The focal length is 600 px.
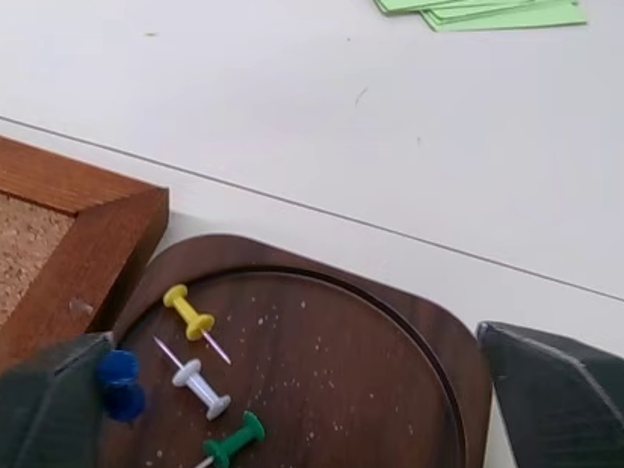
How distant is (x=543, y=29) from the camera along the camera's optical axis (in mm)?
294

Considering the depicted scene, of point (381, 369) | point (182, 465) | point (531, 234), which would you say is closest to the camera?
point (182, 465)

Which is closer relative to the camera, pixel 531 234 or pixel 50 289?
pixel 50 289

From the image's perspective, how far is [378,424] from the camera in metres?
0.137

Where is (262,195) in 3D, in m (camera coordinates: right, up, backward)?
(-0.016, 0.012, -0.191)

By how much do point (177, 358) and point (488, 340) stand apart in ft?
0.228

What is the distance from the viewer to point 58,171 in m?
0.163

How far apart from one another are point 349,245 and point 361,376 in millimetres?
52

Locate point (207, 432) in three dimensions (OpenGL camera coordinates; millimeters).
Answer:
(-23, -44, -127)

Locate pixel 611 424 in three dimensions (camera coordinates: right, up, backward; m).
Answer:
(0.034, -0.022, -0.070)

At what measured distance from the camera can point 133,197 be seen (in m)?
0.161

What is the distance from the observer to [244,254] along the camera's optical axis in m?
0.159

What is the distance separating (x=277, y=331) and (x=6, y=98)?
4.96 inches

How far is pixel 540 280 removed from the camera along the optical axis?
7.59 inches

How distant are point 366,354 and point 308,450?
0.098 feet

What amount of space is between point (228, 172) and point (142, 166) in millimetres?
28

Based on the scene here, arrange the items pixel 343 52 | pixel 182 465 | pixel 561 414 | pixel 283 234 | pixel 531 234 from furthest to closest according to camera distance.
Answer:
1. pixel 343 52
2. pixel 531 234
3. pixel 283 234
4. pixel 182 465
5. pixel 561 414

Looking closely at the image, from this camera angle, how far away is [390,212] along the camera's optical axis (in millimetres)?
198

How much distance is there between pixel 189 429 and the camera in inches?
5.01

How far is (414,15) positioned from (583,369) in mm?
234

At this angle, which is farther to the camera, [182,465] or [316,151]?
[316,151]

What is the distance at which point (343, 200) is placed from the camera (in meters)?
0.197

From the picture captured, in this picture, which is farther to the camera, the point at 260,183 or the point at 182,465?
the point at 260,183
